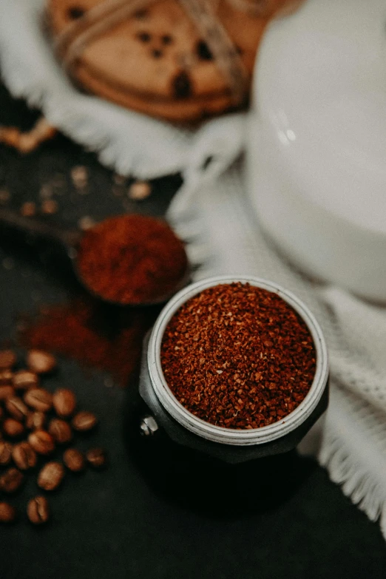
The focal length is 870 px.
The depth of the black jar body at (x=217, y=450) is 289 millimetres.
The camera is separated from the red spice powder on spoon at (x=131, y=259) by 370 millimetres.
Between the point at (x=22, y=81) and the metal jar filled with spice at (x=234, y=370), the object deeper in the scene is the point at (x=22, y=81).
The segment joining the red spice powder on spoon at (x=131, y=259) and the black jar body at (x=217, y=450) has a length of 110 millimetres.
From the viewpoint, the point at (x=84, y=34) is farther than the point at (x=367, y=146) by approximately 82 millimetres.
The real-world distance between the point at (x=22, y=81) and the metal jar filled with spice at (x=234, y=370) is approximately 225 millimetres.
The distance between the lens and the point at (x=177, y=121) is 437 millimetres.
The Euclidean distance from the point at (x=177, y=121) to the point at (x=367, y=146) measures 130 millimetres.
